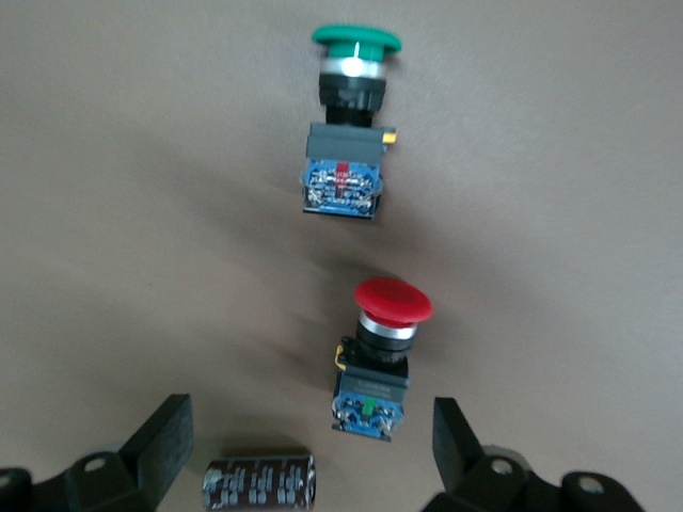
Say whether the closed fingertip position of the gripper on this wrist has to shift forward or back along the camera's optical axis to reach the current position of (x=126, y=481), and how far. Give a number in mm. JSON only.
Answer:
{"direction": "back", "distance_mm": 62}

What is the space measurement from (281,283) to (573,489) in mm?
161

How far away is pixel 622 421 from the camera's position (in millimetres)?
233

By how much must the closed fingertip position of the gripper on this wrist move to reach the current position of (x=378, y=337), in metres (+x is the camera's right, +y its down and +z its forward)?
(0.027, -0.022, 0.032)

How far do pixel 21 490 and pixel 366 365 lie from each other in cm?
13.9

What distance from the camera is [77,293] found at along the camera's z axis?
232 mm

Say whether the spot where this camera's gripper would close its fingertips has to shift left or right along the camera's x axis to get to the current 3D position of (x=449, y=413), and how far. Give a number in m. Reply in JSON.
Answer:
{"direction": "right", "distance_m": 0.045}

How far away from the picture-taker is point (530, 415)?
23.5 cm

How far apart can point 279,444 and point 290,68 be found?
212 mm

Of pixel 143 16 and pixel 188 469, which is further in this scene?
pixel 188 469

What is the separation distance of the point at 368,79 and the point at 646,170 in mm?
142

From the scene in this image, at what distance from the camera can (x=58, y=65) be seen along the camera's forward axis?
0.201 meters

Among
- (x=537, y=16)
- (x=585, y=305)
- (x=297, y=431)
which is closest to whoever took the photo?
(x=537, y=16)

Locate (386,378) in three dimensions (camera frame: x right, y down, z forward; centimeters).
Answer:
(2.1, 5.9, 20.3)

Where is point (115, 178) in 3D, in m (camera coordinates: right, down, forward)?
(-0.119, -0.041, 0.214)

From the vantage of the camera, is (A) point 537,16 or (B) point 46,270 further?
(B) point 46,270

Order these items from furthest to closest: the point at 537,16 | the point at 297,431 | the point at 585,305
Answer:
the point at 297,431
the point at 585,305
the point at 537,16

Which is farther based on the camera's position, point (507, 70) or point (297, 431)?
point (297, 431)

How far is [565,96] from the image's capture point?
19.1cm

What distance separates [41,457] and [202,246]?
18.4 centimetres

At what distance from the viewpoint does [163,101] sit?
203 mm

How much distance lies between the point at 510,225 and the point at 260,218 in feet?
0.419

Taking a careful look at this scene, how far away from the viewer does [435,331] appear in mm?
226

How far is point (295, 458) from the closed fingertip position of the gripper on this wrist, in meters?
0.101

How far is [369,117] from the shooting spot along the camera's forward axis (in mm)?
179

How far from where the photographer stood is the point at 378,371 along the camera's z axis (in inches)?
7.94

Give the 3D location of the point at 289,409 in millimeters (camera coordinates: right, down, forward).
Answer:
(-32, 90, 244)
